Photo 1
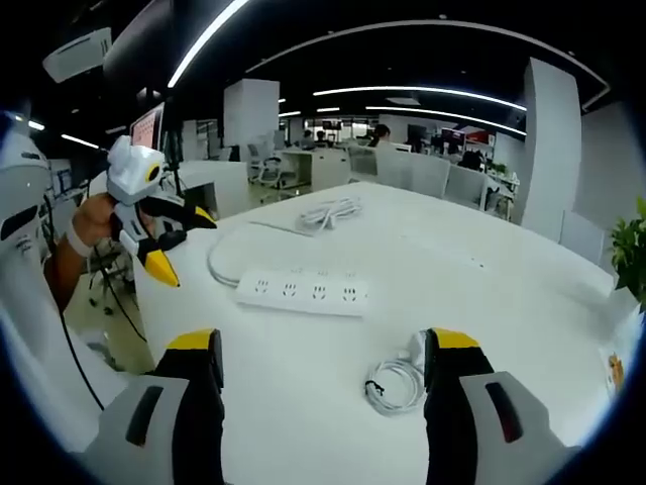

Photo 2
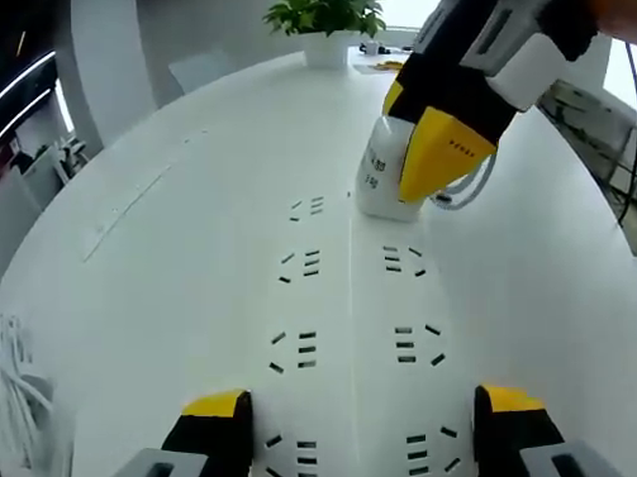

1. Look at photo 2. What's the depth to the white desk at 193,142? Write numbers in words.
Thirty-seven centimetres
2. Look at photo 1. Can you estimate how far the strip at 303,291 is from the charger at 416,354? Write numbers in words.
Eighteen centimetres
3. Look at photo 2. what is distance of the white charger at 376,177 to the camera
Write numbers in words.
Thirteen centimetres
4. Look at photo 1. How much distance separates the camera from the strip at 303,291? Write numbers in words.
Thirty-one centimetres
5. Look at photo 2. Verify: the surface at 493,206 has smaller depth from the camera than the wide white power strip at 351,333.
No
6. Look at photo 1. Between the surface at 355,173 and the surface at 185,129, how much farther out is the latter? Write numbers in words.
One hundred forty-four centimetres
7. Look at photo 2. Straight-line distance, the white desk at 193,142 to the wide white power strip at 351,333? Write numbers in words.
Forty centimetres
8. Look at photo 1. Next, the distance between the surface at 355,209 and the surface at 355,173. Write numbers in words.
One hundred eighty-seven centimetres
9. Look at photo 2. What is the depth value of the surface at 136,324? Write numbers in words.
Fifteen centimetres
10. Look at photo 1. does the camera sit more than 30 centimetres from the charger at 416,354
No
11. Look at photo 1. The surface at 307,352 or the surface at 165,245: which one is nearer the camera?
The surface at 307,352
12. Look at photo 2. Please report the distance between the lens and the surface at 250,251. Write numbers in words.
Eighteen centimetres
